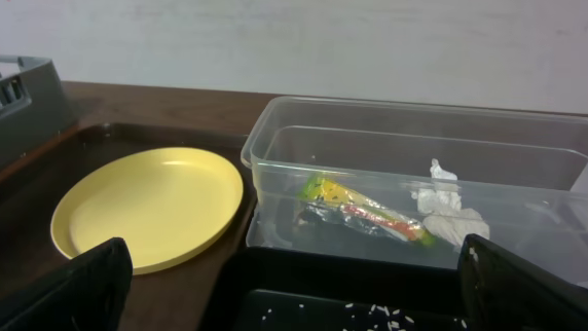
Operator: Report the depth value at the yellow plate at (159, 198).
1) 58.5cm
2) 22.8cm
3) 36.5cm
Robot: 3
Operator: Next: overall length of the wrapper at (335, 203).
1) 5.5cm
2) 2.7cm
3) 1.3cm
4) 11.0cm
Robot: 4
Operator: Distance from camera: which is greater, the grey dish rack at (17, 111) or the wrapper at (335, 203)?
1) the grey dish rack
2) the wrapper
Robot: 1
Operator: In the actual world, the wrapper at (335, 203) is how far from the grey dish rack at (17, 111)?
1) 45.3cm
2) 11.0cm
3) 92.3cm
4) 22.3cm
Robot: 1
